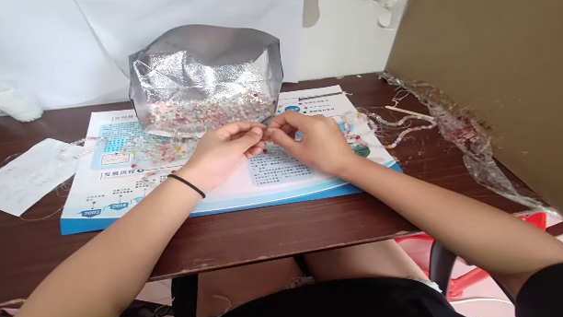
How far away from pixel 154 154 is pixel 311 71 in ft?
1.095

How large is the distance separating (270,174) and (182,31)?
26.3 cm

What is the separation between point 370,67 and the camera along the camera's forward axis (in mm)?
572

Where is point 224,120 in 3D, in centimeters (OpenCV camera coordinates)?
(-8.9, -7.6, 46.5)

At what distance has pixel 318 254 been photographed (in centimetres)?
50.2

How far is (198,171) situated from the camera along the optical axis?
314 mm

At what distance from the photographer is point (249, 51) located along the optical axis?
0.455m

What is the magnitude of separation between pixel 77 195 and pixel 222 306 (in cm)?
29.0

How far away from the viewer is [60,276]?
0.223m

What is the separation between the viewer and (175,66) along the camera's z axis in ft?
1.441

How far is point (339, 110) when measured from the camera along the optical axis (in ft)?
1.606

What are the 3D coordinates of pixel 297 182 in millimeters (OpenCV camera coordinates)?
(20, 41, 371)

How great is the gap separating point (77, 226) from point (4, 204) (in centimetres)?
11.7

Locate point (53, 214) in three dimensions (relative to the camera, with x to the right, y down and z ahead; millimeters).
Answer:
(-273, 89, 335)

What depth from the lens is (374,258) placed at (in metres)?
0.444

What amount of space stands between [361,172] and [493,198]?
176mm

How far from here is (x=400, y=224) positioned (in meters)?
0.327
